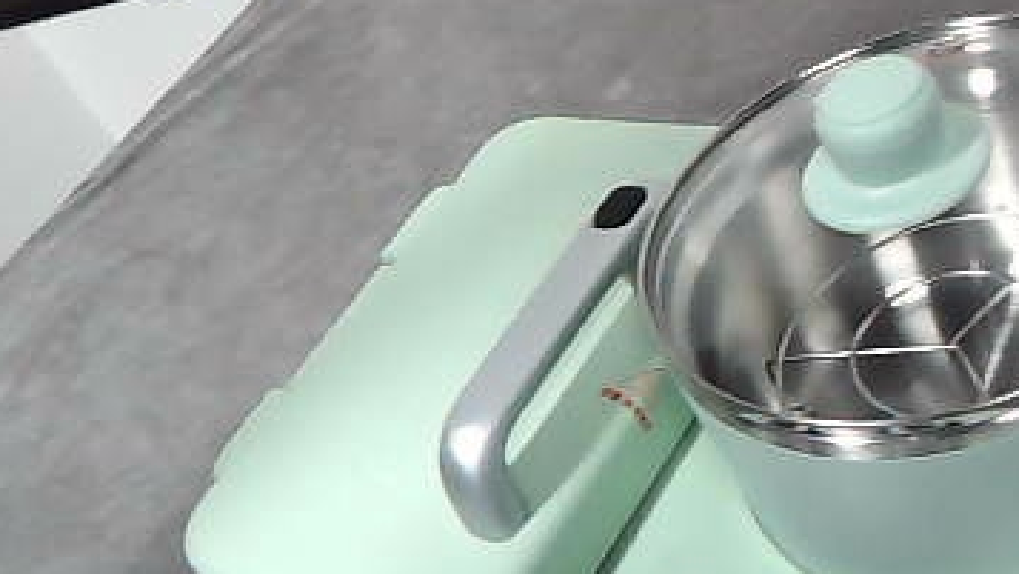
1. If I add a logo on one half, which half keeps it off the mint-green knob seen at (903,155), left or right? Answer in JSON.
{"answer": "left"}
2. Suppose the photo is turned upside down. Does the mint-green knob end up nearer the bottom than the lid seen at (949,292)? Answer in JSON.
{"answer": "yes"}
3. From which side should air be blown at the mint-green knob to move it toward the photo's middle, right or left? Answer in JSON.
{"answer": "right"}
